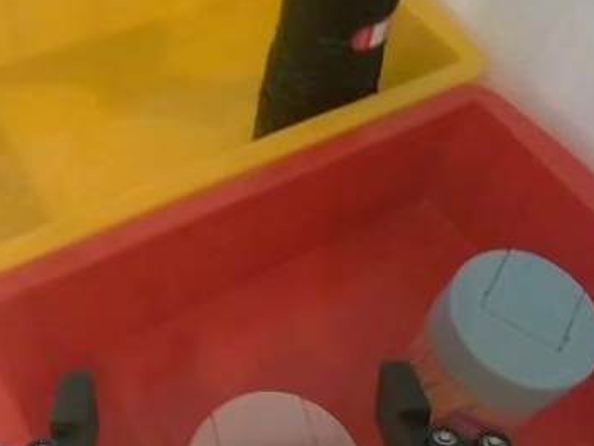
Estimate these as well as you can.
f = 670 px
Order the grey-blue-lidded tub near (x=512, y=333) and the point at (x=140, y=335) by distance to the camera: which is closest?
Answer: The grey-blue-lidded tub near (x=512, y=333).
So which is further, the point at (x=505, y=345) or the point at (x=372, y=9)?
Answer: The point at (x=372, y=9).
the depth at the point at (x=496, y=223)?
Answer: 311 mm.
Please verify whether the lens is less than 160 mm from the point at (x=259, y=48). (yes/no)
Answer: No.
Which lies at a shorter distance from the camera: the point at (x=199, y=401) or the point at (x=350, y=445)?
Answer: The point at (x=350, y=445).
